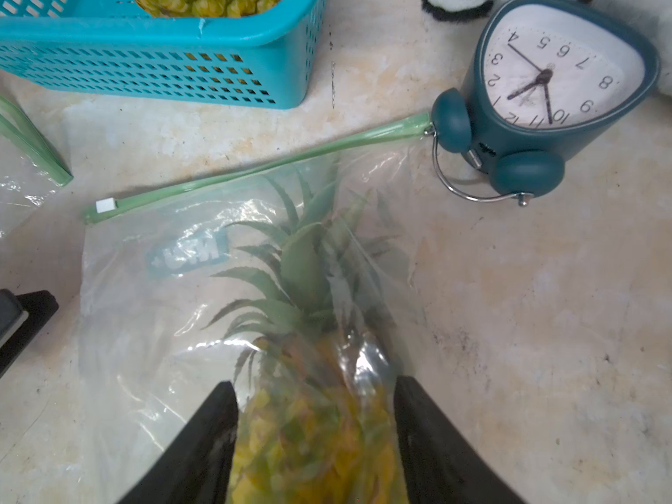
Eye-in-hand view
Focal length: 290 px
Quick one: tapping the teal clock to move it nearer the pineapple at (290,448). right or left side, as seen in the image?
right

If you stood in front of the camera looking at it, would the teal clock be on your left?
yes

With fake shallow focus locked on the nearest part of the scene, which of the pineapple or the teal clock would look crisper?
the pineapple

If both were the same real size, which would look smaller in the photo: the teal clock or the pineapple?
the teal clock

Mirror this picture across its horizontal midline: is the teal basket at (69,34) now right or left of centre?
left

